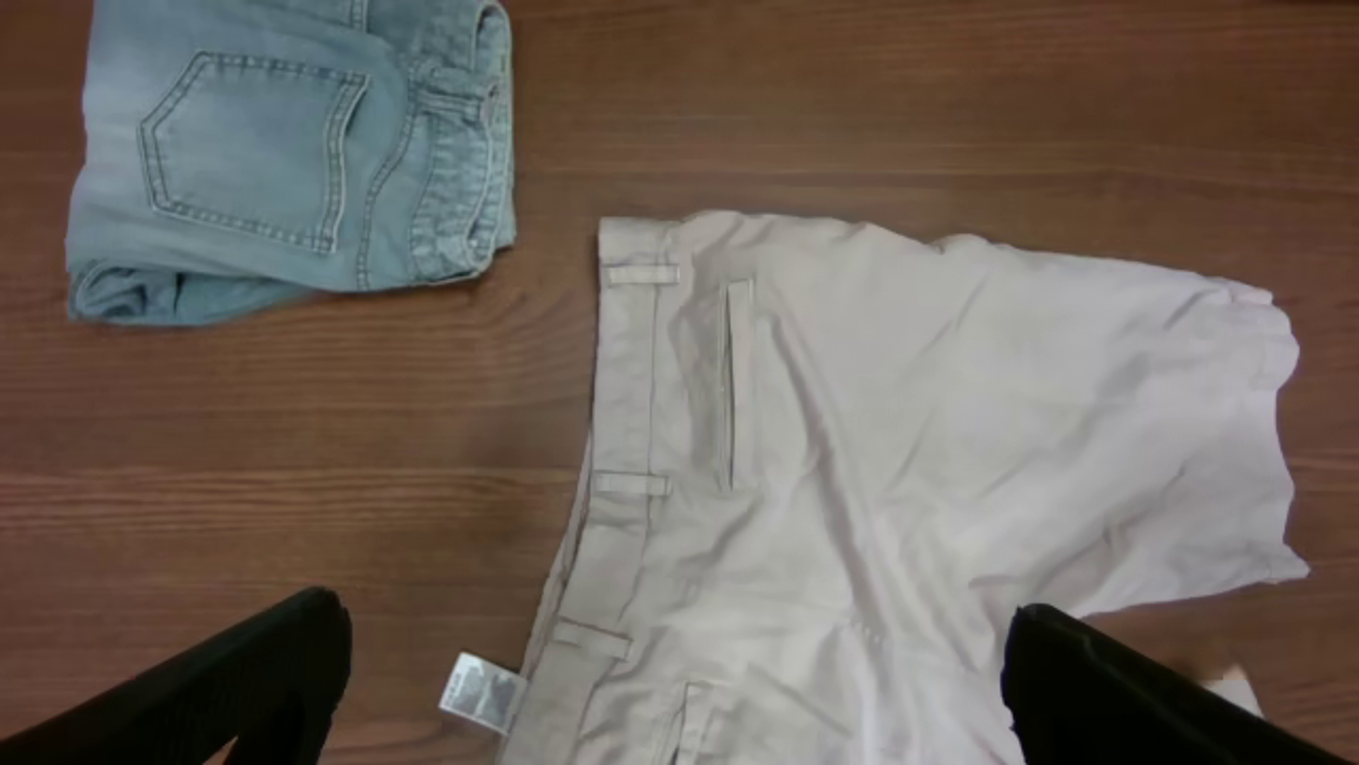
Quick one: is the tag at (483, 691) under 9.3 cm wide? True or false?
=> True
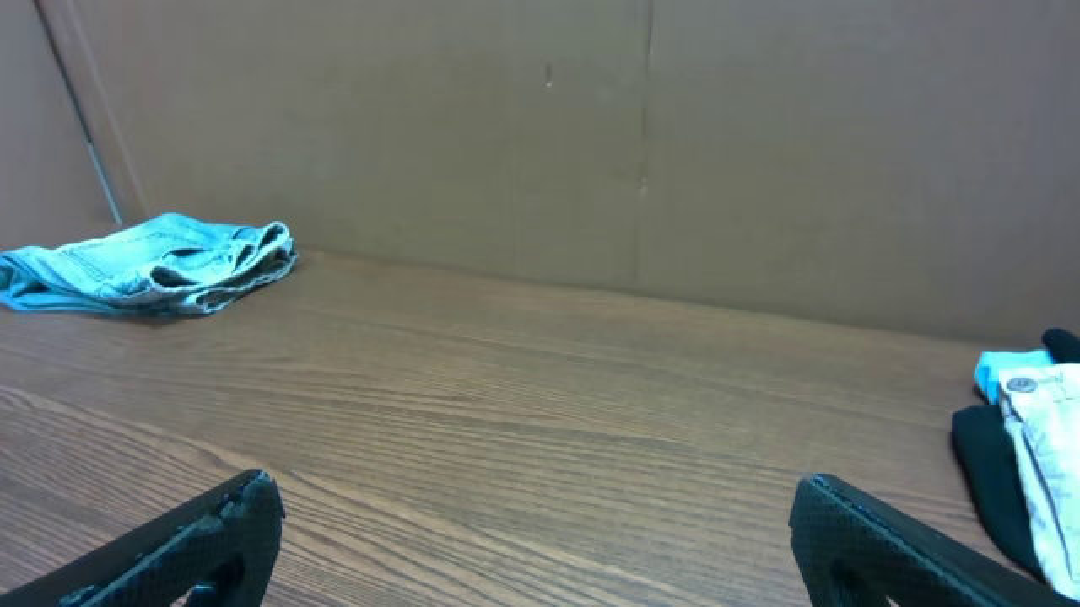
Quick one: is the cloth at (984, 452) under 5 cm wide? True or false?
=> True
